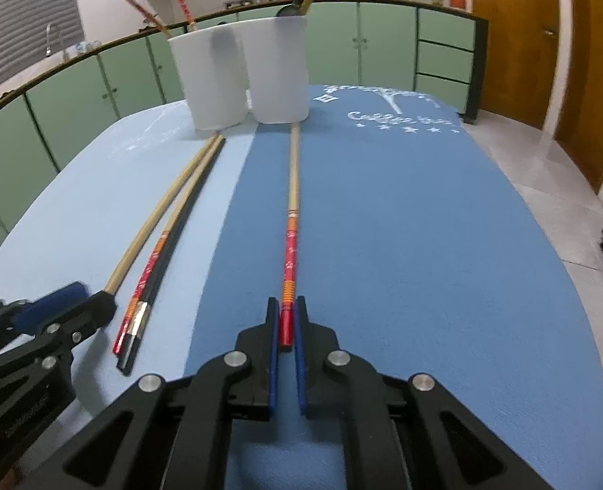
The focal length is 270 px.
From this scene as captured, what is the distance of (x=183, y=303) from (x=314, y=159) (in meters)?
0.156

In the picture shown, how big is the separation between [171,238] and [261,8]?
1964 millimetres

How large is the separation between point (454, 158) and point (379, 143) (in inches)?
3.00

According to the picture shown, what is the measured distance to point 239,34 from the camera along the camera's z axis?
207 mm

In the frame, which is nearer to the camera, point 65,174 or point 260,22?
point 260,22

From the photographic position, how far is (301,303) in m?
0.118

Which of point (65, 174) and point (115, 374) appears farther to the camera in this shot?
point (65, 174)

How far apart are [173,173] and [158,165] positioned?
36mm

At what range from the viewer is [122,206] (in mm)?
202

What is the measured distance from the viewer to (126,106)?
4.139ft

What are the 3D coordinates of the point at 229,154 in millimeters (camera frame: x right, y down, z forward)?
(-68, -86, 243)

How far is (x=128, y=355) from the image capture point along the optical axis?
0.109 m

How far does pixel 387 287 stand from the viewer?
5.36 inches

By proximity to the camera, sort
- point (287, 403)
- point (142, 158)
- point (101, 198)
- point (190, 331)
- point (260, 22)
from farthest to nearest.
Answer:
point (142, 158)
point (101, 198)
point (260, 22)
point (190, 331)
point (287, 403)

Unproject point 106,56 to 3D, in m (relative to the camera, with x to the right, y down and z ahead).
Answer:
(-1.098, -1.085, 0.967)

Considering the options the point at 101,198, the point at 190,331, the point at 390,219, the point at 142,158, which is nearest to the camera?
the point at 190,331

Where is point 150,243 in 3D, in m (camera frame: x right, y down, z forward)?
(-0.104, -0.001, 0.168)

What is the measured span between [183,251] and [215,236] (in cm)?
2.3

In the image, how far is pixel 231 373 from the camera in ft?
0.231

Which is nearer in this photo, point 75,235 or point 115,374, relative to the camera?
point 115,374

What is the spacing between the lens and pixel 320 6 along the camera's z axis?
1.224 meters

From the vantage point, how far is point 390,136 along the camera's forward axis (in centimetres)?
25.1

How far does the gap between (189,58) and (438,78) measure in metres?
1.762
